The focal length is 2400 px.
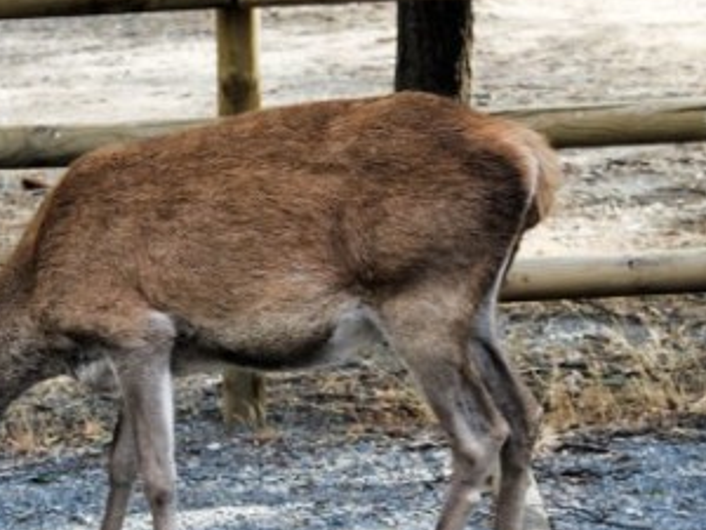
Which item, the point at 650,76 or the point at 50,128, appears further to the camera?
the point at 650,76

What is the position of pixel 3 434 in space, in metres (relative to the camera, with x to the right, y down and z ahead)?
(-1.09, 0.53, 7.47)

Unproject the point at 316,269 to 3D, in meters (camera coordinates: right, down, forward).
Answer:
(-0.09, 0.01, 5.65)

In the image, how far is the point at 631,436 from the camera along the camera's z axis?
728 cm

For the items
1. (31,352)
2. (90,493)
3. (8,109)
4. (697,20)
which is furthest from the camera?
(697,20)

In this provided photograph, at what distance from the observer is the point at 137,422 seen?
5.67 meters

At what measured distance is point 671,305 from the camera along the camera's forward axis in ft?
28.5

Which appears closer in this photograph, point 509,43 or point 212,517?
point 212,517

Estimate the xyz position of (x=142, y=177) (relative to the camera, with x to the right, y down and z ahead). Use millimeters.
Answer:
(-513, -212, 5847)

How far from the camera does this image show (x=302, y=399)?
7.74 meters

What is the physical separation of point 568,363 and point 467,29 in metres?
1.81

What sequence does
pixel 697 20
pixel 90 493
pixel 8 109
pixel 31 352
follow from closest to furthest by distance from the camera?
1. pixel 31 352
2. pixel 90 493
3. pixel 8 109
4. pixel 697 20

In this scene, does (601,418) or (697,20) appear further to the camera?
(697,20)

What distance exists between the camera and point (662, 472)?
6923 millimetres

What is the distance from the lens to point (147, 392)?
5636 millimetres

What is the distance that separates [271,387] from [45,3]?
5.09ft

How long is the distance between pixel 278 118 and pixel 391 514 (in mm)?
1320

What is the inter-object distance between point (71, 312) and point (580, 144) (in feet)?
6.78

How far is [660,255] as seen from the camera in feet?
23.7

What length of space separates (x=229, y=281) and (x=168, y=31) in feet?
32.1

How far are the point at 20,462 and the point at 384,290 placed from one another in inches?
80.4

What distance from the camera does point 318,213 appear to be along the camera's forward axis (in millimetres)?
5688

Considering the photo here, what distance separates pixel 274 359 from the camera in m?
5.70
